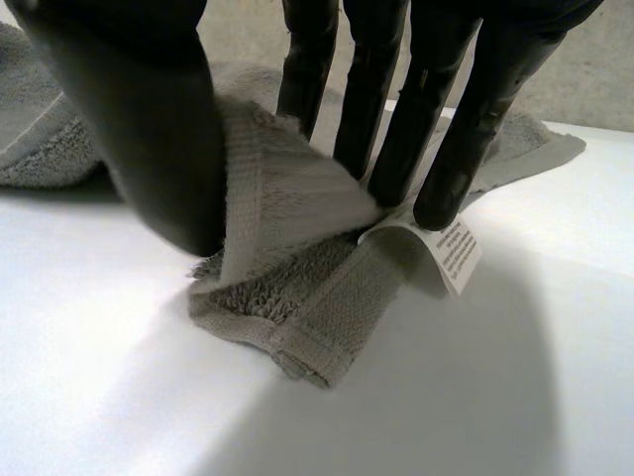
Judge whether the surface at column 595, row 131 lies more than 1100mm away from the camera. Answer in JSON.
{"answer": false}
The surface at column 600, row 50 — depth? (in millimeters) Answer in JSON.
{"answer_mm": 538}
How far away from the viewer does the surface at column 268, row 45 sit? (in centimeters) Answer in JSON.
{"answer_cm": 77.2}
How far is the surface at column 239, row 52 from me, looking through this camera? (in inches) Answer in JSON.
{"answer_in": 31.8}
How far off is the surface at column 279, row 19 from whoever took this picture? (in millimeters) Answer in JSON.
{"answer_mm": 742}
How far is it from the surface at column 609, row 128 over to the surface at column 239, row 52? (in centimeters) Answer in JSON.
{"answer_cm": 67.4}
